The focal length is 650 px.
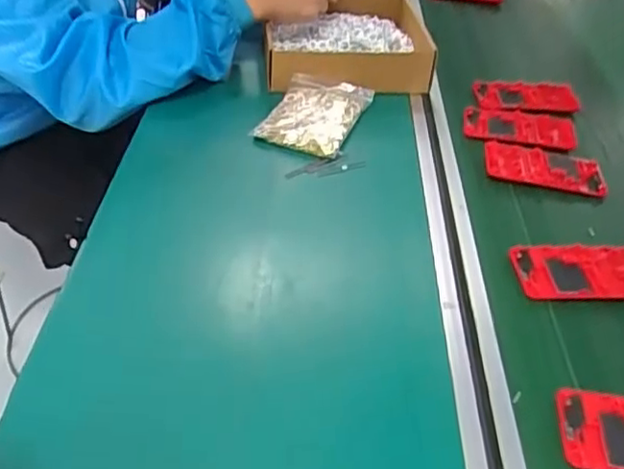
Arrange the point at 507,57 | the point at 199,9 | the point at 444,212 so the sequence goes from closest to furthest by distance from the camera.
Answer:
the point at 444,212, the point at 199,9, the point at 507,57

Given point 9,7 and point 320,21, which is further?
point 320,21

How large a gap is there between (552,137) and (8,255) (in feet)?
3.888

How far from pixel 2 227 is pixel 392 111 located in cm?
98.5

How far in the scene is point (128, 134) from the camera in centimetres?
79.9

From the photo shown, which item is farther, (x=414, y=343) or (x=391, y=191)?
(x=414, y=343)

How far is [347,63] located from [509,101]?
20.5cm

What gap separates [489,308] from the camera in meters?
0.551

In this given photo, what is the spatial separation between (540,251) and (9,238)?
3.933 feet

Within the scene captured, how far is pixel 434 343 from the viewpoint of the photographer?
0.797 meters

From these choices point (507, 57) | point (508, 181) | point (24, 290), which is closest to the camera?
point (508, 181)

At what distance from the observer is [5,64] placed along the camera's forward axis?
2.332ft

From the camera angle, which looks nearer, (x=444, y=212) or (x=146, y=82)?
(x=444, y=212)

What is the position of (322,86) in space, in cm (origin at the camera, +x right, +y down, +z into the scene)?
(1.2, -17.4, 77.2)

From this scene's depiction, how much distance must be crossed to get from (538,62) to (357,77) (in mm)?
441

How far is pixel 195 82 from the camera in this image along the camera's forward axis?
0.758 m

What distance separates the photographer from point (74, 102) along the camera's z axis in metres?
0.747

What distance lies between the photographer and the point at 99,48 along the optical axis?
69.5cm

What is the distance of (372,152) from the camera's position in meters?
0.700

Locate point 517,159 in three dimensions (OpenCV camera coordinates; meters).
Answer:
(0.222, -0.081, 0.707)

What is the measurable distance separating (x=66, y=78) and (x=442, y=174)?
1.408ft

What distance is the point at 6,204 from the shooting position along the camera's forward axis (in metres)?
0.960

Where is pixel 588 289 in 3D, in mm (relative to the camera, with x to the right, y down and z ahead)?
(231, 46, 552)
